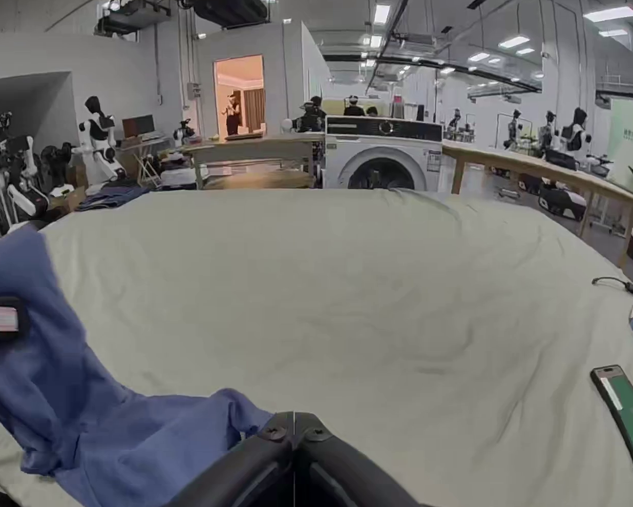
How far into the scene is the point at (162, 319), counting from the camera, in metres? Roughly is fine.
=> 0.37 m
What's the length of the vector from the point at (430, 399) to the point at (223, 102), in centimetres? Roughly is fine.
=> 714 cm
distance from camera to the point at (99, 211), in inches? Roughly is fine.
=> 36 in
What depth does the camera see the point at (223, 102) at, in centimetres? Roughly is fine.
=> 597 cm
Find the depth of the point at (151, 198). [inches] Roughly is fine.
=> 42 in
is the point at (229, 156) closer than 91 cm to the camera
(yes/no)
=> no
